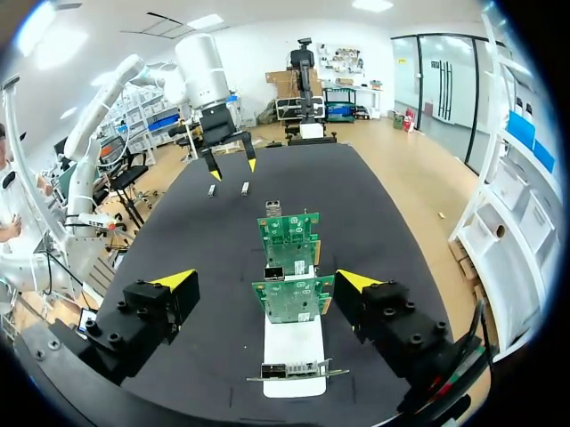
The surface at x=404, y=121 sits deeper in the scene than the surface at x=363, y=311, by 9.0 ft.
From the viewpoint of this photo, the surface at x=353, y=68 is 9.8 ft away.
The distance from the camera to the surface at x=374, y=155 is 7.0 ft.
